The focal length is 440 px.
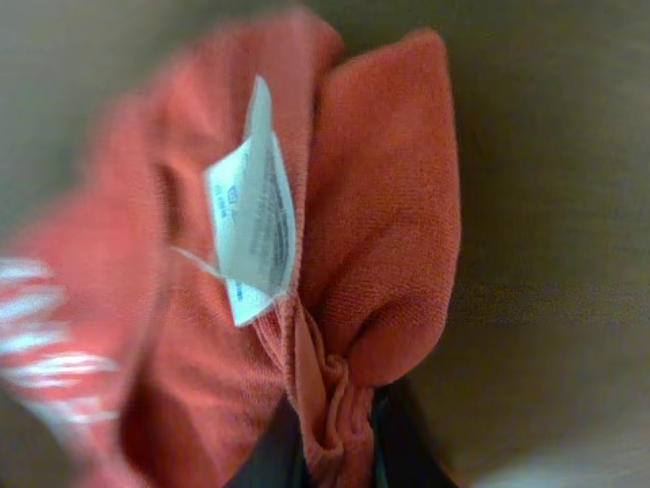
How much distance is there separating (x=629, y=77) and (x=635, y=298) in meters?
0.06

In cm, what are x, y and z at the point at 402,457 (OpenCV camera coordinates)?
(1.1, 3.0, 6.1)

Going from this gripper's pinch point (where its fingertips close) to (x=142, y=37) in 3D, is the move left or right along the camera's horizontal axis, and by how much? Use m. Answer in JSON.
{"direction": "left", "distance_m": 0.075}

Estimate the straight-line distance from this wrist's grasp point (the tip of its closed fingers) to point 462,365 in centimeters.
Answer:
6.6

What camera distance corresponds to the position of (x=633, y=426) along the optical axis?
0.409ft

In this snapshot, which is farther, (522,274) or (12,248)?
(12,248)

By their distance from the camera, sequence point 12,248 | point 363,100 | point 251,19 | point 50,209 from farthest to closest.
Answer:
1. point 12,248
2. point 50,209
3. point 251,19
4. point 363,100

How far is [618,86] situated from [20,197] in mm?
271

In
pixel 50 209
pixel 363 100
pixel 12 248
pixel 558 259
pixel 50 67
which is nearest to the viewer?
pixel 363 100

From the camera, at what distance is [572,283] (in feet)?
0.40

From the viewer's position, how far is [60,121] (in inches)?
8.25

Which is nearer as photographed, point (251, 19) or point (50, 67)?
point (251, 19)

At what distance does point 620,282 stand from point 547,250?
0.02m

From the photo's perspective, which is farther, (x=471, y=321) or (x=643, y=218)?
(x=471, y=321)

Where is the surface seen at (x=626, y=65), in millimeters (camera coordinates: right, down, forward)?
(75, -44, 105)

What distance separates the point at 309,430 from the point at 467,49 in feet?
0.35

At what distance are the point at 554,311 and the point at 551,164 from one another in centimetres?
4.3

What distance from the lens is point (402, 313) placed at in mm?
92

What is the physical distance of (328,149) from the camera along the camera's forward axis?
0.10 metres

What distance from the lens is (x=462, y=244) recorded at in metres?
0.14

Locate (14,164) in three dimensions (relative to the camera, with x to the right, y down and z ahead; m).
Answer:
(-0.162, -0.041, 0.235)

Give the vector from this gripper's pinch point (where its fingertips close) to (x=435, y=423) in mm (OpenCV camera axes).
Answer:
(36, 30, 60)

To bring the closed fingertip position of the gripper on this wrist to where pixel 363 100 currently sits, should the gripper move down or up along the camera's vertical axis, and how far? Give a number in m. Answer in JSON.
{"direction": "up", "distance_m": 0.065}

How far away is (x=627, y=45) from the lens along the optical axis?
0.10 m

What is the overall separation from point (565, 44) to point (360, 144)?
6.3cm

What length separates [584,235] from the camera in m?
0.12

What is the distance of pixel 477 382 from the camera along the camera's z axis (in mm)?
144
